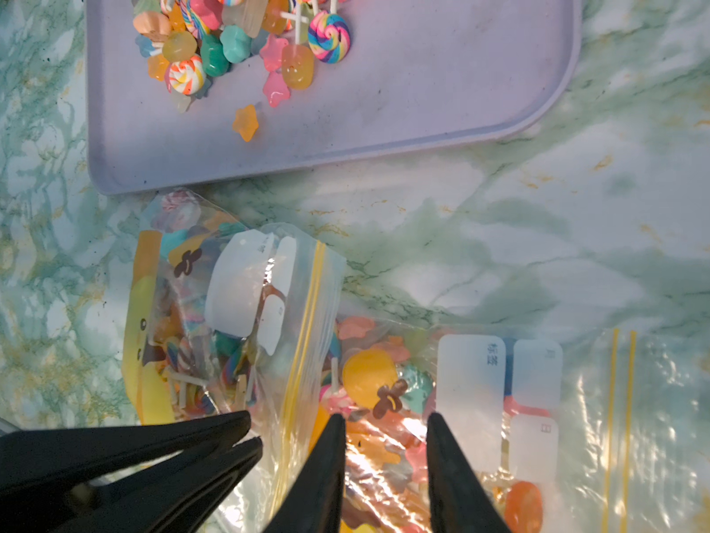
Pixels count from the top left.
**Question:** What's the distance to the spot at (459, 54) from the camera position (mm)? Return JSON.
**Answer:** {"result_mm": 149}

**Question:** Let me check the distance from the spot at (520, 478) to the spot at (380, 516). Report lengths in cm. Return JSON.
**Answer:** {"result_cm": 7.1}

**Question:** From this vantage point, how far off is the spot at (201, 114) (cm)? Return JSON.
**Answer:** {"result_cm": 23.6}

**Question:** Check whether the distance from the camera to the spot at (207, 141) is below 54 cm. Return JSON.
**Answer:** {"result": true}

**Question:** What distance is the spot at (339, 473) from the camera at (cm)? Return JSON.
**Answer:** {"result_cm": 8.4}

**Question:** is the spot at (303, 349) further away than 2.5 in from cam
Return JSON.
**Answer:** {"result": true}

